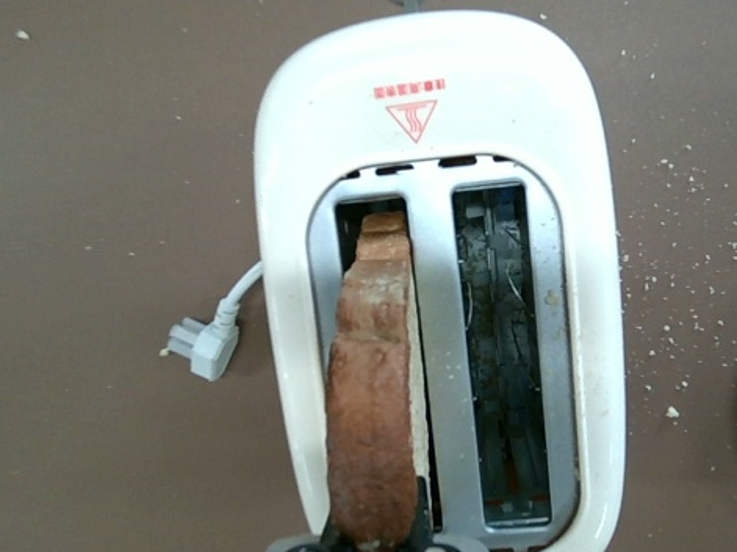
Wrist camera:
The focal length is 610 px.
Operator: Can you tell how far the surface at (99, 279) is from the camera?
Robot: 0.403 meters
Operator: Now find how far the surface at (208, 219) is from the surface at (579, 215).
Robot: 0.252 meters
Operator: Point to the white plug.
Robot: (204, 346)
